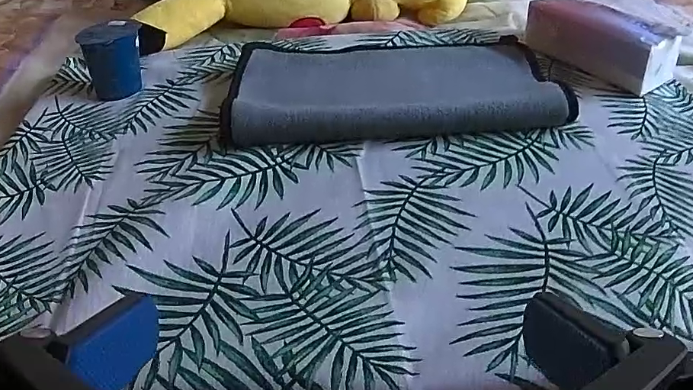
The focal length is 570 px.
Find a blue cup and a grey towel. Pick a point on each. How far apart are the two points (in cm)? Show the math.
Blue cup: at (110, 58), depth ≈ 51.2 cm
Grey towel: at (395, 95), depth ≈ 48.7 cm
Difference in the image plane ≈ 27.5 cm
Depth difference = 51.2 − 48.7 = 2.5 cm
Distance = √(difference in the image plane² + depth difference²) = √(27.5² + 2.5²) = 27.6 cm
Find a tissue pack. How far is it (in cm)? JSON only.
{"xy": [605, 41], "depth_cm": 52.5}
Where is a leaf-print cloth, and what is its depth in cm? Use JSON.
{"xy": [339, 248], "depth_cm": 34.8}
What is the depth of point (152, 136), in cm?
47.3
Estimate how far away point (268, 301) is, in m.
0.311
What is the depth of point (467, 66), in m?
0.550
